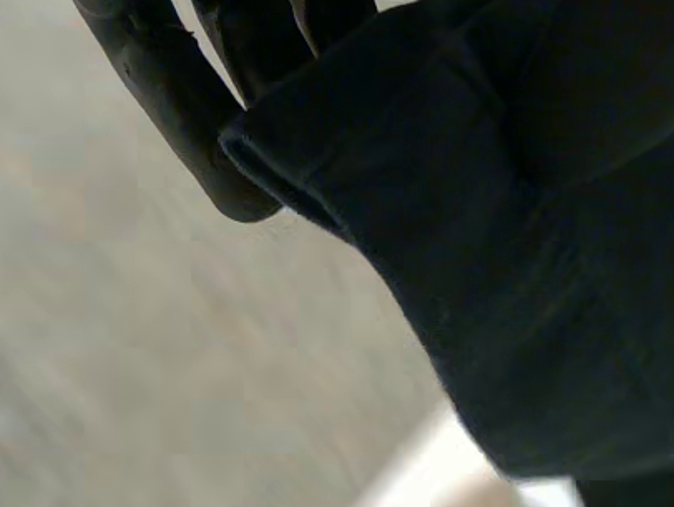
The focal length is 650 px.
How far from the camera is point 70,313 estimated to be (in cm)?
68.8

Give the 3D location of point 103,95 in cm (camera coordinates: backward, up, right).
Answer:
(-66.2, 15.7, -22.9)

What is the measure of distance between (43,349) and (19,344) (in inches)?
0.92

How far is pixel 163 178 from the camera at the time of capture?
0.684 meters

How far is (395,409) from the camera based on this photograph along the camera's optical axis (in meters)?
0.746

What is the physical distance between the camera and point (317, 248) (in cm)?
71.4

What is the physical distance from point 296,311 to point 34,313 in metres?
0.259

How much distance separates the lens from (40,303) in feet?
2.241

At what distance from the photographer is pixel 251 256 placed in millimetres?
705

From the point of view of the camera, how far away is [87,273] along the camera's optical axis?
27.02 inches

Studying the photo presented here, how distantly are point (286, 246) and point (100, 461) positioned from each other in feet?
0.949

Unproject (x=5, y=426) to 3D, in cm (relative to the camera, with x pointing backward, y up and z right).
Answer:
(-69.1, -17.1, -32.7)

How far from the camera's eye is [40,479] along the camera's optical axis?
701 millimetres

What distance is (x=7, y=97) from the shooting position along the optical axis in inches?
25.51

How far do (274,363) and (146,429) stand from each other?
14.5 centimetres

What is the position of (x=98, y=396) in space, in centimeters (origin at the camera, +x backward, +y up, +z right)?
(-69.9, -14.5, -24.1)

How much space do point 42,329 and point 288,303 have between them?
0.244 meters

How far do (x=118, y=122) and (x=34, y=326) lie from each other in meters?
0.220
